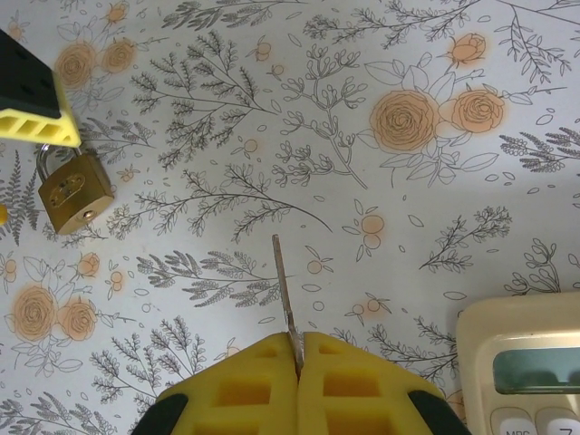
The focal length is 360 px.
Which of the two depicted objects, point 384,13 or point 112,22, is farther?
point 112,22

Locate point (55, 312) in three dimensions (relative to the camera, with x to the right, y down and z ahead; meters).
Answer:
(-0.172, 0.069, 0.254)

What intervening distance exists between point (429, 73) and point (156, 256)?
0.21m

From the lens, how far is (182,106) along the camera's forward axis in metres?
0.25

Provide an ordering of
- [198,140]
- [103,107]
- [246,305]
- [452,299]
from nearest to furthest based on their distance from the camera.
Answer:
1. [452,299]
2. [246,305]
3. [198,140]
4. [103,107]

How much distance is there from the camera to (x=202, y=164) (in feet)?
0.79

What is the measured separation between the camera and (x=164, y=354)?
0.23 metres

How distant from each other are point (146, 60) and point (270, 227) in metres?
0.16

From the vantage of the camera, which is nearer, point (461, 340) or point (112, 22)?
point (461, 340)

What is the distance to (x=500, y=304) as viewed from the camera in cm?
17.2

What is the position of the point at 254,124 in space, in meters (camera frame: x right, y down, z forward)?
(-0.026, -0.062, 0.236)

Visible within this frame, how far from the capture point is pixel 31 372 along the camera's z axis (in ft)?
0.83

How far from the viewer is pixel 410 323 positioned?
195 millimetres

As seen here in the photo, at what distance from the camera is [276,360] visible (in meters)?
0.08

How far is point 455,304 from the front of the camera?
0.627ft

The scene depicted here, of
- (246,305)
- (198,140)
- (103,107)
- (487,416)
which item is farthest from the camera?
(103,107)

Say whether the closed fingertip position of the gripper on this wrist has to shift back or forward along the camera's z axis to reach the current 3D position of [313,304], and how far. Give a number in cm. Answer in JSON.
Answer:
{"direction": "forward", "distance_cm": 11.6}

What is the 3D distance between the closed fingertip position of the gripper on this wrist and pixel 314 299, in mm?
118

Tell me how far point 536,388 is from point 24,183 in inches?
14.25

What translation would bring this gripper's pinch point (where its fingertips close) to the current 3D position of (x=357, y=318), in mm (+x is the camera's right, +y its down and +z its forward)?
(36, 22, 109)

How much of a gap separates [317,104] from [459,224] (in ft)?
0.37

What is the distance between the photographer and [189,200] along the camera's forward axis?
0.786ft

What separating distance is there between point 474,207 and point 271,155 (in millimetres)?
125

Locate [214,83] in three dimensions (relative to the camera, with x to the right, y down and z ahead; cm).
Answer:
(-5.5, -9.4, 24.8)

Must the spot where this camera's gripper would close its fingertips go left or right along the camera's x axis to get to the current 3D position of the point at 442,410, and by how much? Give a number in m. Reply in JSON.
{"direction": "right", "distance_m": 0.023}

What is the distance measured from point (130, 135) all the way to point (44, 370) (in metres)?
0.18

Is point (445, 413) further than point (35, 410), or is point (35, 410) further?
point (35, 410)
